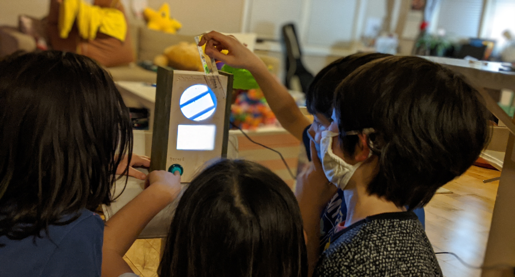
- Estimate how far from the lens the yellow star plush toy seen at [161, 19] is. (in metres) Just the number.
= 4.20
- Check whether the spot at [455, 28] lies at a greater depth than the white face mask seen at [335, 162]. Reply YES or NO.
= YES
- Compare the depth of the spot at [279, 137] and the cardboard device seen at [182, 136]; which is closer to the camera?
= cardboard device seen at [182, 136]
